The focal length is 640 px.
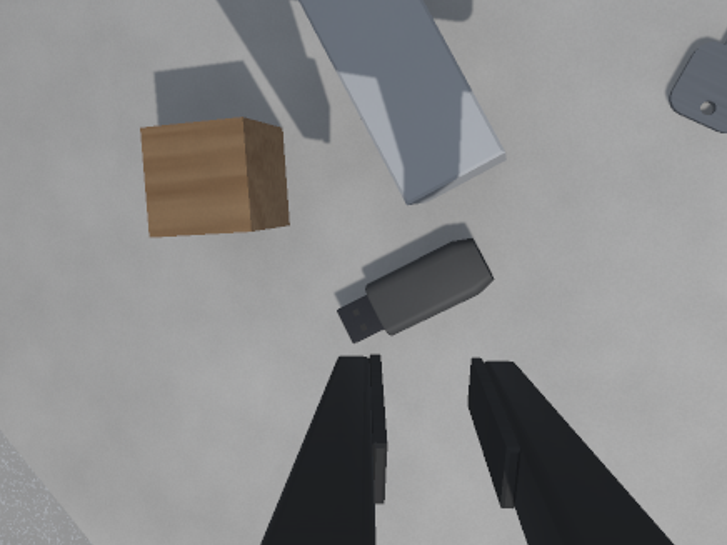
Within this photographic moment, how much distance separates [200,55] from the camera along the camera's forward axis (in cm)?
21.0

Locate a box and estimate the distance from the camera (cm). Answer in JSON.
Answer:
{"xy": [396, 65], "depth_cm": 15.5}

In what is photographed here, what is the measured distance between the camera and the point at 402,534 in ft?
0.71

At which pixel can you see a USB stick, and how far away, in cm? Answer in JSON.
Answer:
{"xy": [417, 290], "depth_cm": 19.4}

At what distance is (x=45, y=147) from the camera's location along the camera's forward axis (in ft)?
0.75

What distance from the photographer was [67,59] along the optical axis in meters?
0.22

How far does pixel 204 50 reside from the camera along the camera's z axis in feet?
0.69

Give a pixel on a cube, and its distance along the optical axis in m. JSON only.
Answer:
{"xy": [214, 177], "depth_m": 0.180}

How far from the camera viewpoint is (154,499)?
23.5 cm
